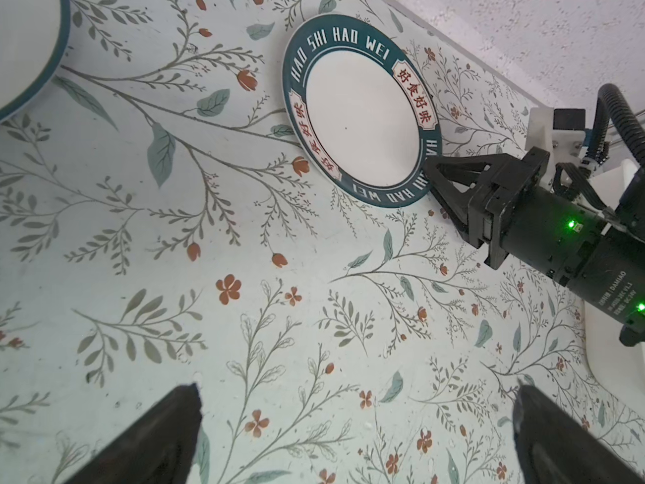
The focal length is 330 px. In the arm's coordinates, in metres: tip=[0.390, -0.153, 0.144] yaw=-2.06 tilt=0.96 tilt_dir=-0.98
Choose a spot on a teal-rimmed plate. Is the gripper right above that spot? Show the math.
Teal-rimmed plate: at (358, 101)
Spot straight below the gripper: (234, 368)
Gap right in the image ≈ 0.085 m
Gap up in the image ≈ 0.213 m
Image right, in the arm's axes = (cos(yaw), sin(yaw)) = (cos(-2.06), sin(-2.06)) = (-0.470, -0.883)
Image up, in the arm's axes = (-sin(yaw), cos(yaw)) = (0.883, -0.470)
Move = gap right × image right + gap up × image up = 0.085 × (-0.470, -0.883) + 0.213 × (0.883, -0.470) = (0.148, -0.175) m
Target = tip + move = (0.390, -0.153) + (0.148, -0.175) = (0.538, -0.328) m
Length of the move = √(0.148² + (-0.175)²) = 0.229 m
Lined up (within 0.02 m)? 0.229 ≥ 0.02, so no
